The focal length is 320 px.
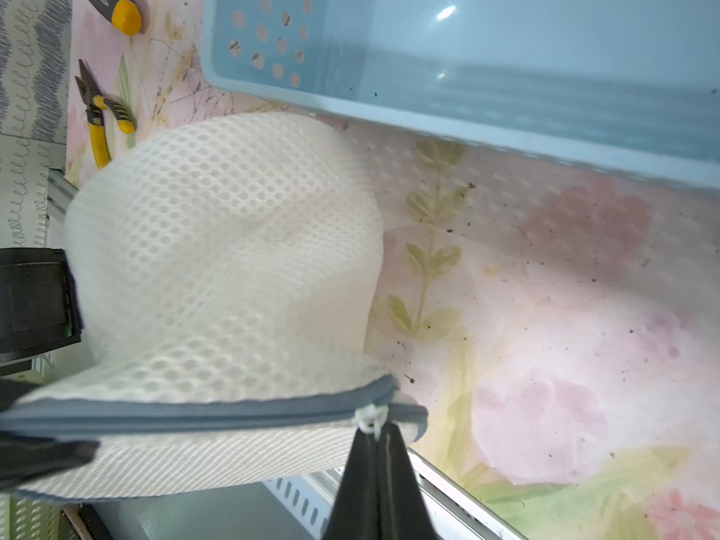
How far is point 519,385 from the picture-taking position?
192 millimetres

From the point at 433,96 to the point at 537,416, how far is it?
0.632ft

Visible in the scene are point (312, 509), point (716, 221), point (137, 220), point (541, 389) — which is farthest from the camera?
point (312, 509)

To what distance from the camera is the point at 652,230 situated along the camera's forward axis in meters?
0.150

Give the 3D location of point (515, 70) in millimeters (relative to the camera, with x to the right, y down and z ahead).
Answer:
(87, -104, 171)

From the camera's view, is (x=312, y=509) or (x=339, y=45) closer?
(x=339, y=45)

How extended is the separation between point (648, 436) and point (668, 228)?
10.0 cm

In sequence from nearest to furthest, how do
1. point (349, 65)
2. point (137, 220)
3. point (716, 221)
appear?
1. point (137, 220)
2. point (716, 221)
3. point (349, 65)

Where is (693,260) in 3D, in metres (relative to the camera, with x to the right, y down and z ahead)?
(0.157, -0.004, 0.144)

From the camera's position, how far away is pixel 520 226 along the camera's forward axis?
181 millimetres

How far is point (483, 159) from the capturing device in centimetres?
18.8

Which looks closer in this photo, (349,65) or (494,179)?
(494,179)

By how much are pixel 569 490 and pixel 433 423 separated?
0.083 metres

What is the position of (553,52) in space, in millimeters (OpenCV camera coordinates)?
(102, -107, 161)

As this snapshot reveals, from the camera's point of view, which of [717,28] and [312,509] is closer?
[717,28]

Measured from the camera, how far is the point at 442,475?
226mm

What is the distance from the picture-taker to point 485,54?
17.8cm

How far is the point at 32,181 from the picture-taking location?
52.0 cm

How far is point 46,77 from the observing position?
0.484 metres

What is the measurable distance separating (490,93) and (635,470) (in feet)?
0.677

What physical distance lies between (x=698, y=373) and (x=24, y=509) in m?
0.774

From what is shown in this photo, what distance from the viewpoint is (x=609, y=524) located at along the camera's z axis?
17.5cm

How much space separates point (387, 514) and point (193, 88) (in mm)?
377
